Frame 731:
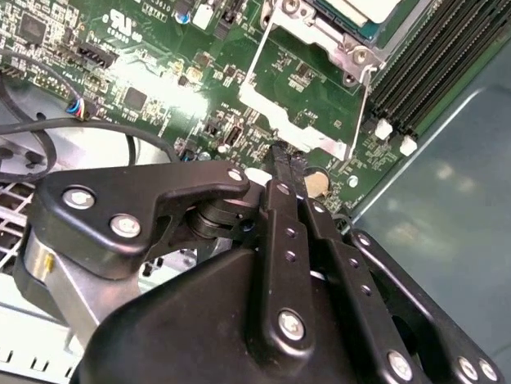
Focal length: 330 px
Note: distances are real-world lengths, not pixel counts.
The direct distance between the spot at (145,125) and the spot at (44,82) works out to 5.8cm.
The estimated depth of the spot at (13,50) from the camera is 17.0cm.
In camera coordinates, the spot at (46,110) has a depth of 20.1cm.
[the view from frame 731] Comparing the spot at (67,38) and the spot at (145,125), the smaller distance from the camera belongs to the spot at (67,38).
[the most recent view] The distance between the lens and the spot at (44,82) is 18.0cm.
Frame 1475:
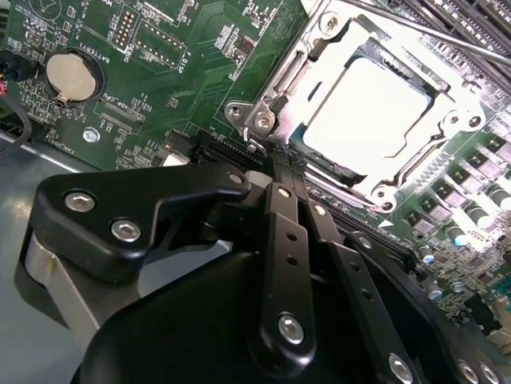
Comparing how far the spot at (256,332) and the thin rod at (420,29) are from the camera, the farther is the thin rod at (420,29).
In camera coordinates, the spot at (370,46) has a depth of 12.7cm.
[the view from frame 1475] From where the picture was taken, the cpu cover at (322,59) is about 12.8cm away.
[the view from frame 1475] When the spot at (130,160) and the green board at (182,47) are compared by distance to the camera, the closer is the green board at (182,47).
